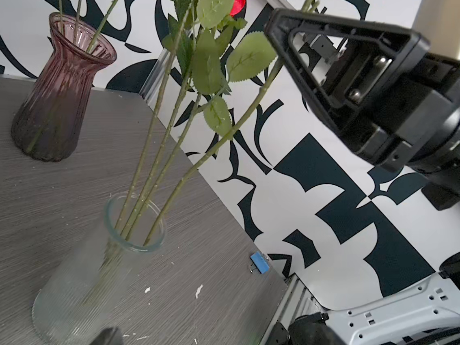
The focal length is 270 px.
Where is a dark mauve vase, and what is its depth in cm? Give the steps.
Position in the image: (51, 113)
Opposite edges: (39, 160), (87, 24)
Size in pixels = sqrt((87 - 39)^2 + (160 - 24)^2) = 144 px
Physical size ≈ 22.7 cm
Depth = focal length * physical size / size in pixels = 270 * 22.7 / 144 = 42.6 cm
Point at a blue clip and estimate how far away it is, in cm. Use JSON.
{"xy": [259, 261], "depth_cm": 70.4}
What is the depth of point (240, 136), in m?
0.814
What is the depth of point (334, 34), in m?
0.174
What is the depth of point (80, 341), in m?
0.353
